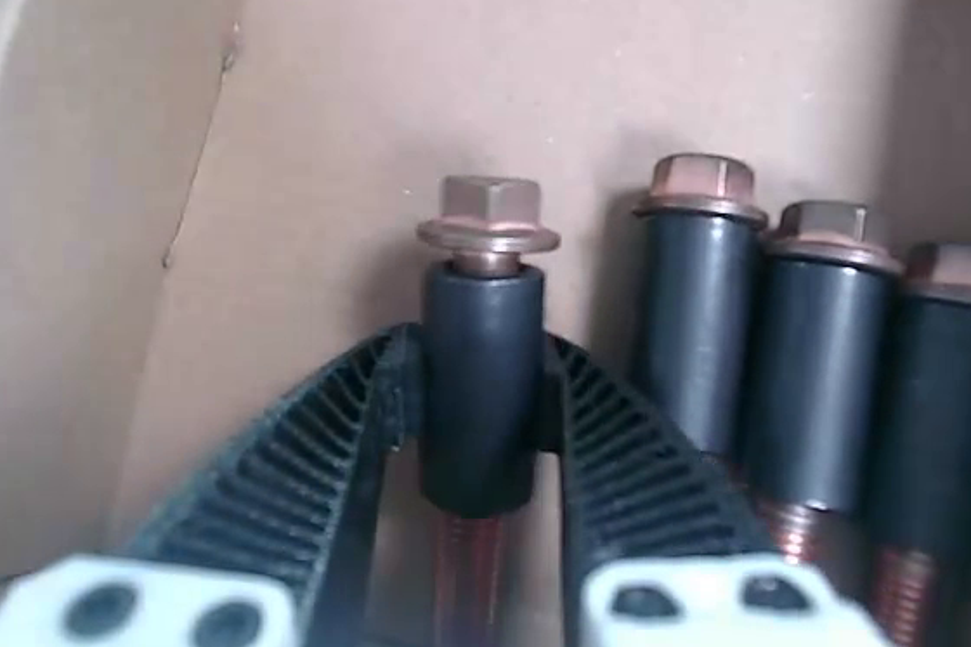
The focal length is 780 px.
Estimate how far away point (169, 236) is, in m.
0.145
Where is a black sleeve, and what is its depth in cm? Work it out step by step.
Position in the image: (697, 328)
Endpoints: (636, 330), (749, 338)
Span in the image = √((749 − 636)² + (338 − 330)²) = 113 px
Actual span ≈ 1.6 cm
Depth = focal length × actual span / span in the image = 780 × 1.6 / 113 = 11.0 cm
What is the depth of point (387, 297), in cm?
14.0
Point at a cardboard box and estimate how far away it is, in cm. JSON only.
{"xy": [132, 172], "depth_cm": 13.2}
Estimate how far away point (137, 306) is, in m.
0.139
